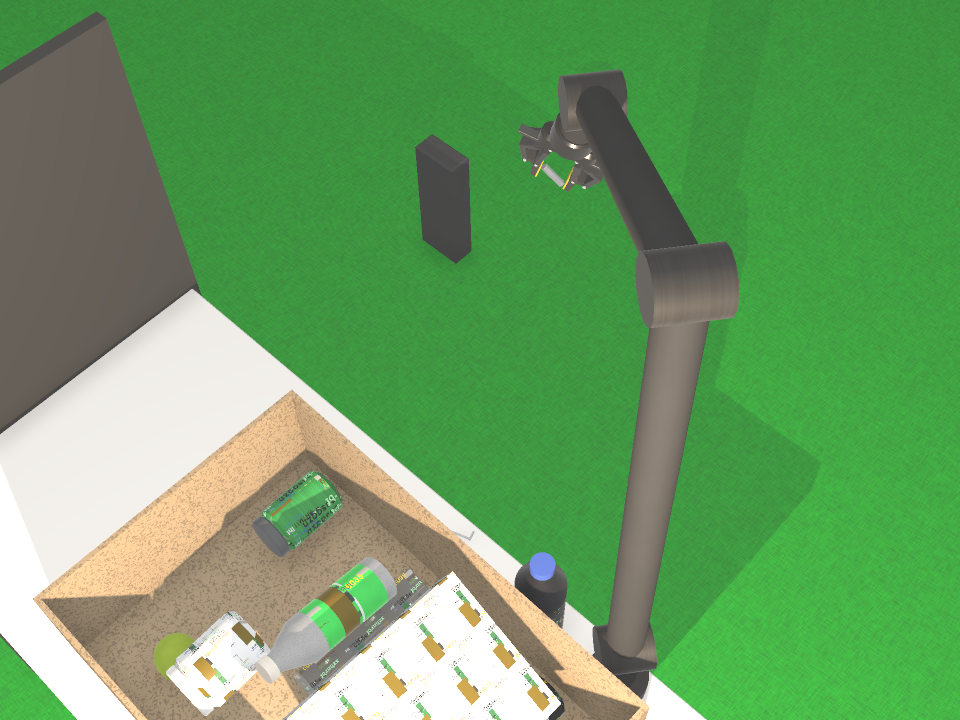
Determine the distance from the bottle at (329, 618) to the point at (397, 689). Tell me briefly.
It's about 0.13 meters.
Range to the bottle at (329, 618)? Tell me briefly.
1.37 meters, roughly.
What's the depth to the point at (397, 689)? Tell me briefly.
Roughly 1.30 meters.
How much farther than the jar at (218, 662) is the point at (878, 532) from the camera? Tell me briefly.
About 0.88 meters further away.
